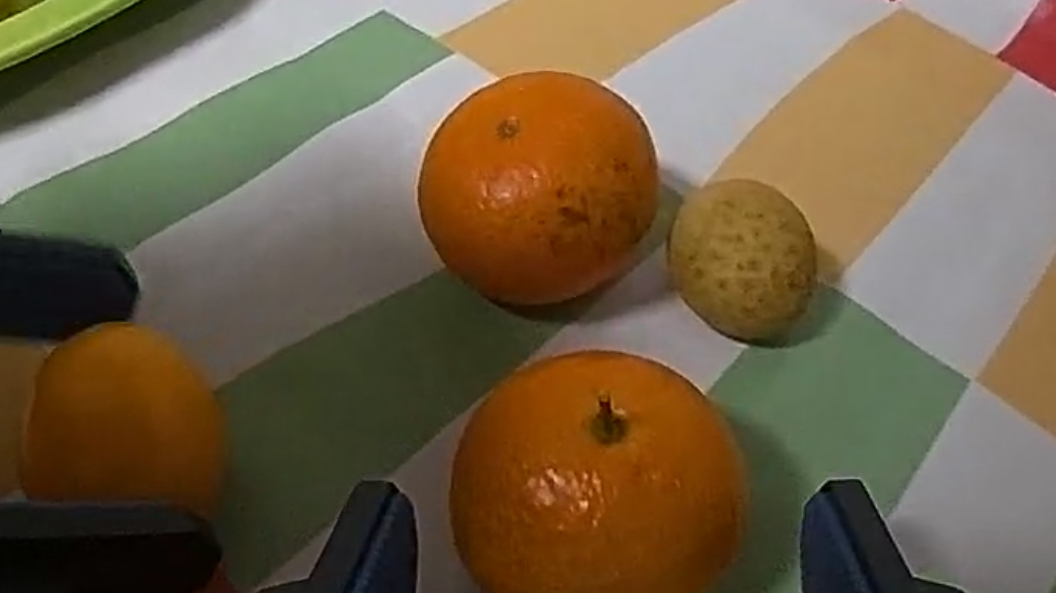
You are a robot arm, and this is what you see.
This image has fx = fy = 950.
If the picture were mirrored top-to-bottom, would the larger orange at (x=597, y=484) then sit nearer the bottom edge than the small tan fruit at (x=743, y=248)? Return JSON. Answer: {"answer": "no"}
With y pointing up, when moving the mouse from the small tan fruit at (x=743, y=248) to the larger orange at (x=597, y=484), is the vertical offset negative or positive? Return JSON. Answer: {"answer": "negative"}
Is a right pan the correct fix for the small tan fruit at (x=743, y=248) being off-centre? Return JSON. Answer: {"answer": "yes"}
